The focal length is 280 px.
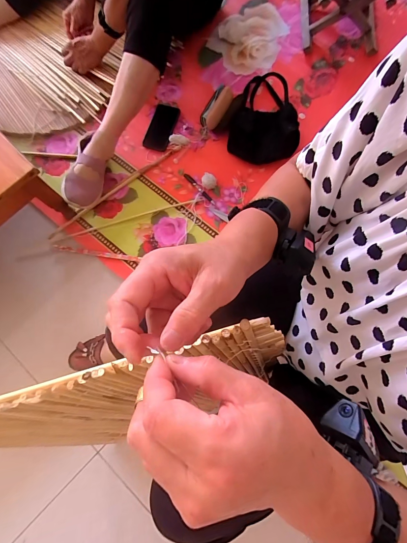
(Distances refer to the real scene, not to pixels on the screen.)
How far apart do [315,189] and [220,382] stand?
0.244 meters

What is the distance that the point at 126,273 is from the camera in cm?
83.6

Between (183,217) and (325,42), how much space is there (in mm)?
805

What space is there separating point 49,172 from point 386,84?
0.937m

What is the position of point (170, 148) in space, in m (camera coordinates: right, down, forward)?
(-0.098, -0.382, 0.914)

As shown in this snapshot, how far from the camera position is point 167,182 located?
89.7 cm

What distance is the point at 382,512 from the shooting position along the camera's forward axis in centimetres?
17.5

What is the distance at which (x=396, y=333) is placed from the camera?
0.241 metres

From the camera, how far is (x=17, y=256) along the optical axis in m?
0.884

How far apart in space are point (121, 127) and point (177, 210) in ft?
0.982

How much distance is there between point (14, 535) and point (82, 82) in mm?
1258

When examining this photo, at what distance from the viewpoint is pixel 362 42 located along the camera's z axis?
3.245ft

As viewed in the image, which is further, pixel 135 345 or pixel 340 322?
pixel 340 322

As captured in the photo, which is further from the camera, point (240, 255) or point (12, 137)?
point (12, 137)

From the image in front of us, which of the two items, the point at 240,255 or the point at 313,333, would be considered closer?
the point at 240,255

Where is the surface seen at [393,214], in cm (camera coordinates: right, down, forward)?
(16.7, -4.9, 23.5)

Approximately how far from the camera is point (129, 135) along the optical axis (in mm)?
927

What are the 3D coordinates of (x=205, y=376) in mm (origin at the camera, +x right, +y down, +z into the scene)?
(2, 62, 164)

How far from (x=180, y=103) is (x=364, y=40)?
0.703 m

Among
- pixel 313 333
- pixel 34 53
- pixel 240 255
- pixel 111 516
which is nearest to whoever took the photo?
pixel 240 255

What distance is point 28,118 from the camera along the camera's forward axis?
3.134ft

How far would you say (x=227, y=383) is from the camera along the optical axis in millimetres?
162

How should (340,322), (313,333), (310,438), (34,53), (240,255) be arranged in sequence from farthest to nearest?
(34,53)
(313,333)
(340,322)
(240,255)
(310,438)
